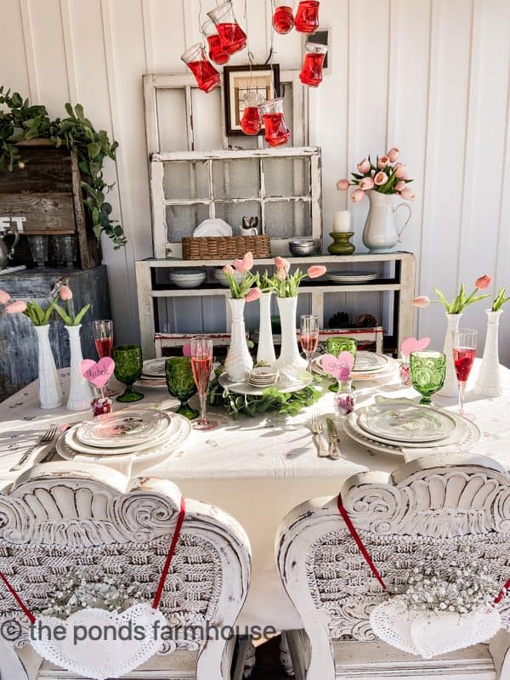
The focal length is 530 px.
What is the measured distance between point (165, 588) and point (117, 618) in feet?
0.27

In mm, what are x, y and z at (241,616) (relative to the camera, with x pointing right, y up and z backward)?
(-26, -542, -1030)

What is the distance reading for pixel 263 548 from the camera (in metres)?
1.17

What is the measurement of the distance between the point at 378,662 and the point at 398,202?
2308 millimetres

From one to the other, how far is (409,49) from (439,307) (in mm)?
1318

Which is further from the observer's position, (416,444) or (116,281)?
(116,281)

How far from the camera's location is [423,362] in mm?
1354

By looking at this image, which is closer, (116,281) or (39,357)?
(39,357)

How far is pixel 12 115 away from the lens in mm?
2547

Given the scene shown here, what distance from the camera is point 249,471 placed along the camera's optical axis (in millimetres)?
1113

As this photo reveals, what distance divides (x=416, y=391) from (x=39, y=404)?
1090 millimetres

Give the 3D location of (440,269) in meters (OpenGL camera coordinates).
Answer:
(1.00, 0.38, -2.84)

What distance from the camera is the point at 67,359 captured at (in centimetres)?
243

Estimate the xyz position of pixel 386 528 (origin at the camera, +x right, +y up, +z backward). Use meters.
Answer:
(0.18, -0.26, -0.72)

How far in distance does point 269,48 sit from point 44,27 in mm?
1140

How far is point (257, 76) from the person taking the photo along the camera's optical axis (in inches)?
102

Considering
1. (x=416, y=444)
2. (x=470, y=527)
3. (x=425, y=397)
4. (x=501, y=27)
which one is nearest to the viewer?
(x=470, y=527)

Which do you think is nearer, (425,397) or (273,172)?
(425,397)

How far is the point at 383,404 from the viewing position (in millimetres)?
1379

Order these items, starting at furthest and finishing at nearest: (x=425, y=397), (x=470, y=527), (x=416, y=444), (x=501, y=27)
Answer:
1. (x=501, y=27)
2. (x=425, y=397)
3. (x=416, y=444)
4. (x=470, y=527)

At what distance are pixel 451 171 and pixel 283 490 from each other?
222 cm

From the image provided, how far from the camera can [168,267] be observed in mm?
2729

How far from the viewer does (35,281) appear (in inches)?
96.6
